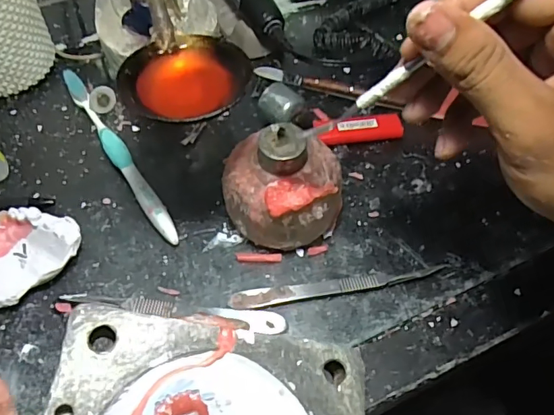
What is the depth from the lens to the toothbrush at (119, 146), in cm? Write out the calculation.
Opposite edges: (63, 70), (177, 245)
Physical size parallel to the image plane ~ 15.3 cm
Size in pixels = sqrt((177 - 63)**2 + (245 - 70)**2) = 209 px
Focal length ~ 490 px
Distance = focal length * physical size / size in pixels = 490 * 15.3 / 209 = 35.9 cm
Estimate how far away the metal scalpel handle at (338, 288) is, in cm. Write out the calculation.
Opposite edges: (228, 300), (443, 268)
Physical size parallel to the image plane ~ 13.7 cm
Size in pixels = sqrt((443 - 228)**2 + (300 - 268)**2) = 217 px
Distance = focal length * physical size / size in pixels = 490 * 13.7 / 217 = 30.9 cm
